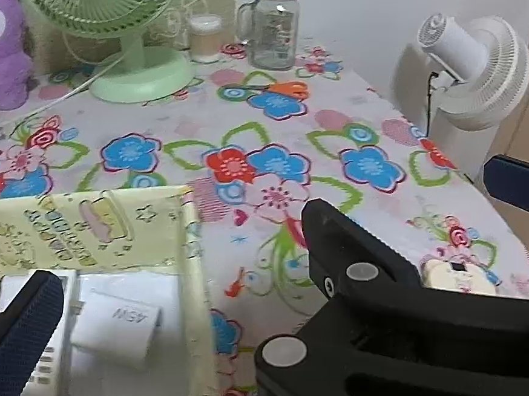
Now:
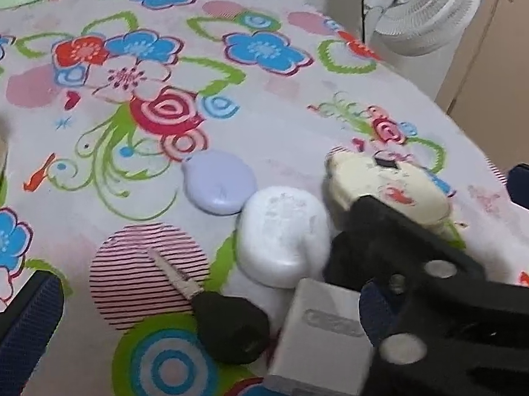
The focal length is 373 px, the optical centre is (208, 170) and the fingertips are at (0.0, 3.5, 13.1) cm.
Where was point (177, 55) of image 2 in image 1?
[309, 175]
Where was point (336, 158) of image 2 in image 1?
[428, 266]
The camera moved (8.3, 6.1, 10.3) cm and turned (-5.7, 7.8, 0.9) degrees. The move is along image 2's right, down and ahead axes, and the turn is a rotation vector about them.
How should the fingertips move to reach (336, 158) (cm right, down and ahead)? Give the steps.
In image 1: (428, 266)
Lens distortion: too large to triangulate
Depth ≈ 21.7 cm
Right of the camera ≈ 7.8 cm
Down from the camera ≈ -0.8 cm
From the fingertips = (right, down, depth) - fingertips = (7.8, -0.8, 21.7) - (0.0, 3.5, 13.1) = (7.8, -4.3, 8.6) cm
Between the fingers? no
